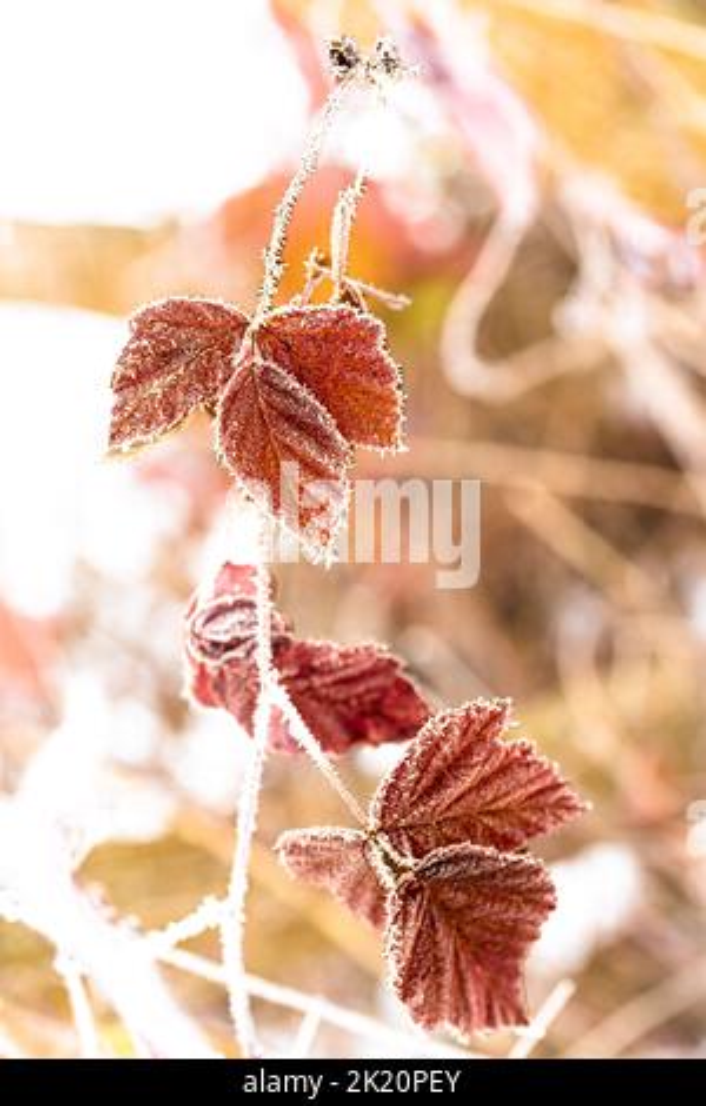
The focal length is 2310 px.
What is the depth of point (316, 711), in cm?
57.5
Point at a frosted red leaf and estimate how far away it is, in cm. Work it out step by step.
Location: (264, 398)
Opposite edges: (123, 349), (398, 443)
Apparent size = √((398 - 123)² + (443 - 349)²) = 291 px
Real size ≈ 6.3 cm
Distance = focal length × real size / apparent size = 2310 × 6.3 / 291 = 50.0 cm
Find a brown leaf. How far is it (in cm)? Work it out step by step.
Location: (302, 669)
Opposite edges: (187, 624), (417, 728)
Apparent size = √((417 - 187)² + (728 - 624)²) = 252 px
Real size ≈ 6.2 cm
Distance = focal length × real size / apparent size = 2310 × 6.2 / 252 = 56.8 cm
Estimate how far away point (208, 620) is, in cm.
55.5
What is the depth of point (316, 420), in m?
0.499
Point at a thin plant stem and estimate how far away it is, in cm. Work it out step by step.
Location: (250, 827)
Opposite edges: (245, 1057), (260, 554)
Apparent size = √((260 - 245)² + (1057 - 554)²) = 503 px
Real size ≈ 11.8 cm
Distance = focal length × real size / apparent size = 2310 × 11.8 / 503 = 54.2 cm
